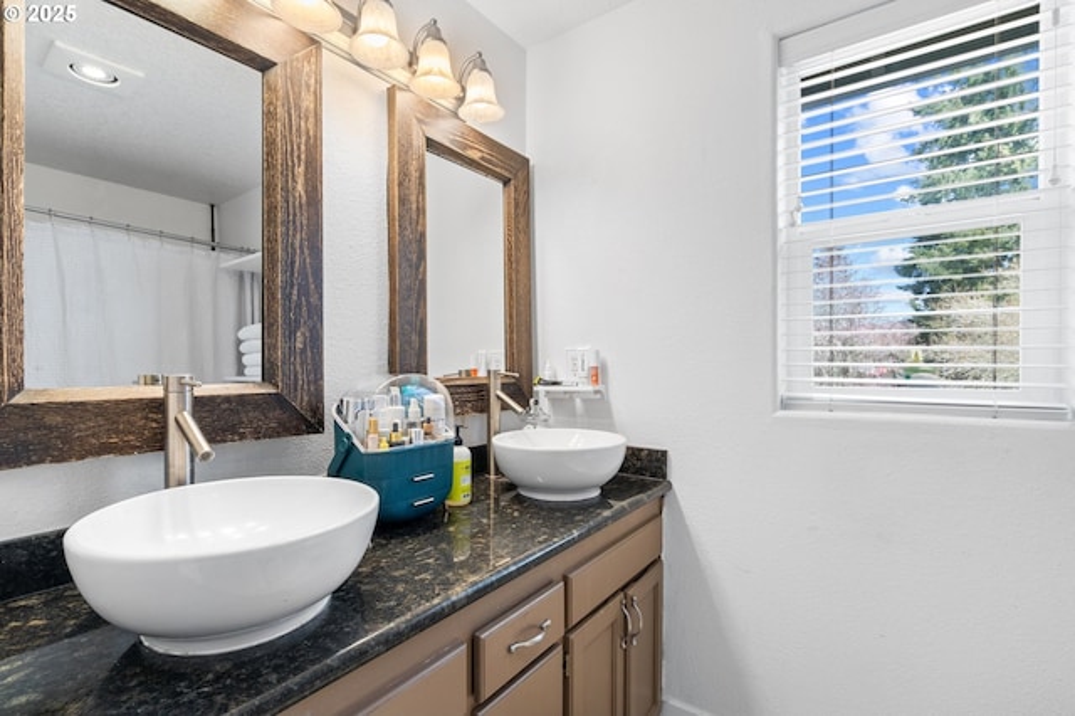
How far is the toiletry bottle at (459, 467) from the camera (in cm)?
133.7
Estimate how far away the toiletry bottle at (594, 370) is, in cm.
175.6
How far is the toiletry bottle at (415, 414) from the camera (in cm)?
121.8
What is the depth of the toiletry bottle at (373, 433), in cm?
113.0
